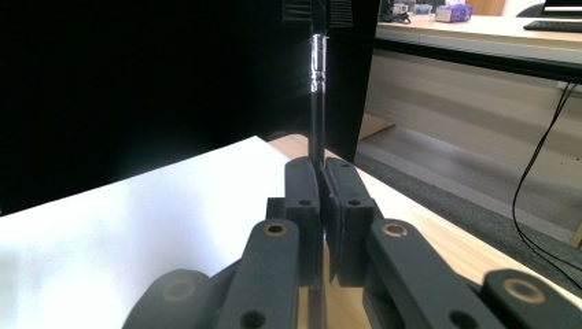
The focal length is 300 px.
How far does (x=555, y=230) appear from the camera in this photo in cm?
121.7

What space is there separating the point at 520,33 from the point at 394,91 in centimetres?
54.8

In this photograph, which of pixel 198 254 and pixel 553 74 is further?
pixel 553 74

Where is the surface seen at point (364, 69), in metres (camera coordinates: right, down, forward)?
(0.317, -0.405, 1.276)

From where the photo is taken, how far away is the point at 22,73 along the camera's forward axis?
553mm

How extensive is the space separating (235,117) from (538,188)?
1.510 metres

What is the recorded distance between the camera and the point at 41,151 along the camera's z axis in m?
0.620

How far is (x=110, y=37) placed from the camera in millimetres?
610

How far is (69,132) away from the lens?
25.03 inches

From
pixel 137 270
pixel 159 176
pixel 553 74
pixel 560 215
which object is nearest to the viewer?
pixel 137 270

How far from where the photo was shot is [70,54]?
1.911 ft

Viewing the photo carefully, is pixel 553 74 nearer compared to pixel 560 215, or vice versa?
pixel 553 74

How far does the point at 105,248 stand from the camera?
1.199 ft

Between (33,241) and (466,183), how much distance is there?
1687 millimetres

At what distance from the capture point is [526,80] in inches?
42.28

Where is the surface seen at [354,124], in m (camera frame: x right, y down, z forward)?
(0.301, -0.185, 1.394)

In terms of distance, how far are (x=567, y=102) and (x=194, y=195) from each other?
1257mm

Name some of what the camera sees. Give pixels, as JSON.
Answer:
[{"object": "shaft", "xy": [316, 89]}]
